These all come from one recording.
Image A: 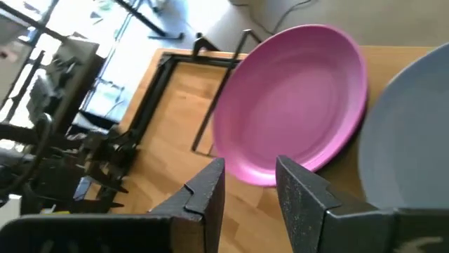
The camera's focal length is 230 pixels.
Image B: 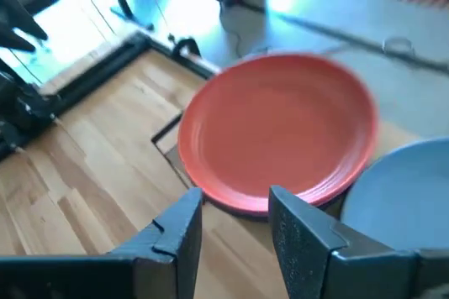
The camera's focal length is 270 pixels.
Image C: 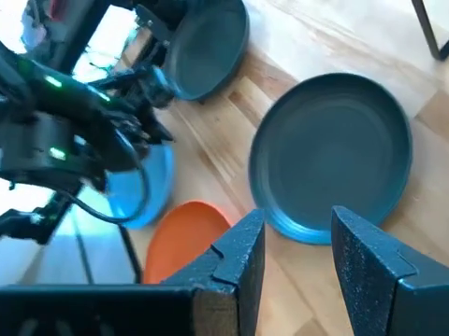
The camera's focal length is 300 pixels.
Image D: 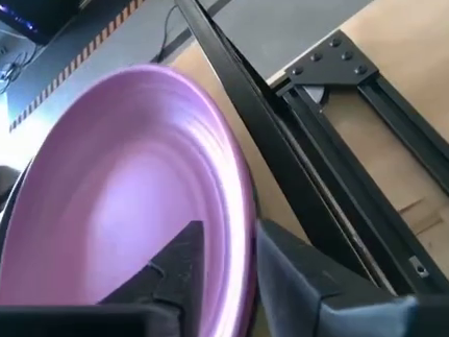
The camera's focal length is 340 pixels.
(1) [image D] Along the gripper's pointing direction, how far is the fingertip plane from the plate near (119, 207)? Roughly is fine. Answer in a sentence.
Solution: In the gripper's forward direction, the gap from the tips to the plate near (119, 207) measures 10 cm.
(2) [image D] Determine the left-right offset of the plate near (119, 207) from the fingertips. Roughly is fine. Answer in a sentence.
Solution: Laterally, the plate near (119, 207) lies away from the gripper tips by 6 cm to the left.
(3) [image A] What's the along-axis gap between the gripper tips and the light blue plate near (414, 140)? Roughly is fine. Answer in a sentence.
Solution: For the fingertips to be even with the light blue plate near (414, 140), the arm must advance 8 cm.
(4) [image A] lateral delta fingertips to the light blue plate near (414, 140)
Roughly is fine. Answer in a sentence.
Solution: The off-center distance of the light blue plate near (414, 140) from the gripper centerline is 15 cm to the right.
